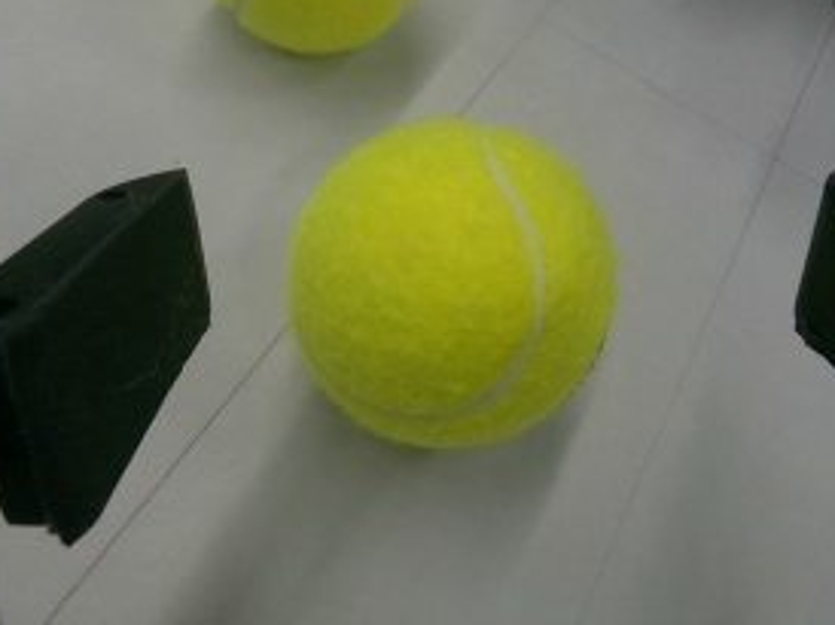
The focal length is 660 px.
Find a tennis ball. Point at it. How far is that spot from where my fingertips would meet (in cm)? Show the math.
Where the fingertips would meet: pixel (489, 230), depth: about 10.8 cm
Tennis ball: pixel (452, 260), depth: about 10.7 cm
Forward = object depth - fingertip depth = 10.7 - 10.8 = -0.1 cm
Right of the fingertips: about -0.6 cm
Down from the fingertips: about 0.5 cm
Distance = sqrt(forward^2 + right^2 + down^2) = sqrt((-0.1)^2 + (-0.6)^2 + 0.5^2) = 0.8 cm
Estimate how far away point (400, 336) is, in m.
0.11
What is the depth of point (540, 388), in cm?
11.6
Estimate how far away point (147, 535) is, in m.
0.13
